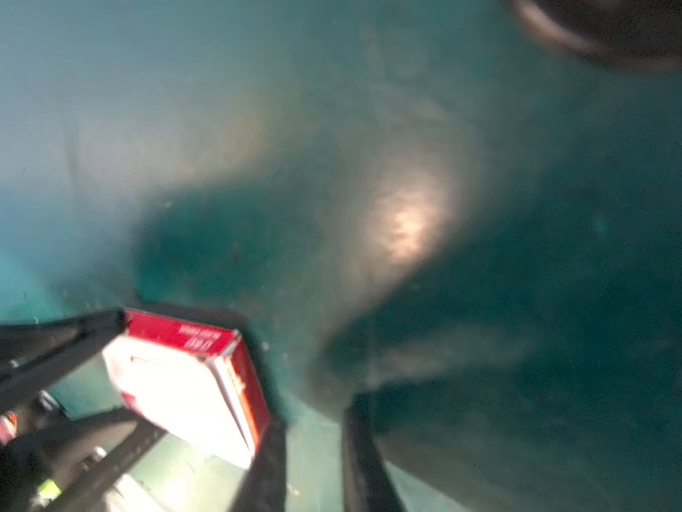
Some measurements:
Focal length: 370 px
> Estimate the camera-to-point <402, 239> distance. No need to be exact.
71mm
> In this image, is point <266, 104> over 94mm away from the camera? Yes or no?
No
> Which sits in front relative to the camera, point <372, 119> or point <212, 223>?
Point <372, 119>
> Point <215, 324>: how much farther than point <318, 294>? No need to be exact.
28mm
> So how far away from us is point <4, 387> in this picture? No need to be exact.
96mm
